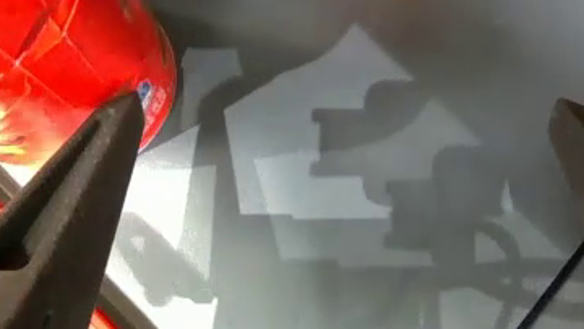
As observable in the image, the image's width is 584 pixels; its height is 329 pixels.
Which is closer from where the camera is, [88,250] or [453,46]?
[88,250]

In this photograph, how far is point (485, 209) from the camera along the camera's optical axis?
0.199 m

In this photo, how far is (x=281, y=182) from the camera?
194 millimetres

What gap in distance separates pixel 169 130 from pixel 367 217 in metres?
0.079

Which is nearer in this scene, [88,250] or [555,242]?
[88,250]

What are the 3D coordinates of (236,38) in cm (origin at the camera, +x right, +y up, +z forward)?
(-2.1, 4.9, 20.3)

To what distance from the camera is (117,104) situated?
0.116 m

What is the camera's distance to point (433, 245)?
19.5 centimetres

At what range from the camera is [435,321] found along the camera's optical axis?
189 mm

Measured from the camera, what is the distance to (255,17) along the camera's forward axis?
8.09 inches

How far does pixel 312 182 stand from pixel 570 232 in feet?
0.331

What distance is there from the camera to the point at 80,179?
0.092 metres

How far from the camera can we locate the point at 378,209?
0.195m

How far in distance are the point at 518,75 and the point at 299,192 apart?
0.337 ft

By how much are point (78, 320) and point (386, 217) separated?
0.412 feet

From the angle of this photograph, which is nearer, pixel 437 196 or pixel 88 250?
pixel 88 250

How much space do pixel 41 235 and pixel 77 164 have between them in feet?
0.054

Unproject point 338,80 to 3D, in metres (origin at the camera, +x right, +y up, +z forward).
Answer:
(0.018, 0.033, 0.204)

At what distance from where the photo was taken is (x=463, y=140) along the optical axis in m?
0.204

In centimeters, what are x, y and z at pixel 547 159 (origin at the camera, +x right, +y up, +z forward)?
(10.1, 0.2, 20.5)

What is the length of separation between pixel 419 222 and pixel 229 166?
7.3cm
